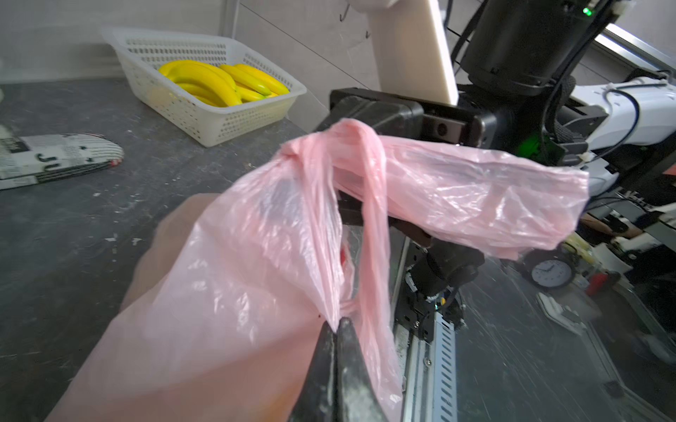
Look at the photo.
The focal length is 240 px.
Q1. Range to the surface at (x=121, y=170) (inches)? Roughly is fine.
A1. 14in

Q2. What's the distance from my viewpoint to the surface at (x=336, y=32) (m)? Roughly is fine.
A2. 0.62m

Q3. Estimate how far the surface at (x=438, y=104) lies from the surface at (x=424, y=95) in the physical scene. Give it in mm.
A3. 12mm

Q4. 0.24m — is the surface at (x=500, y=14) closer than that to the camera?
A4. yes

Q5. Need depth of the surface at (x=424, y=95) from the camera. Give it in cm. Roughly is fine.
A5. 13cm

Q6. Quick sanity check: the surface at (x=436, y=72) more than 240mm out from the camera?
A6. no

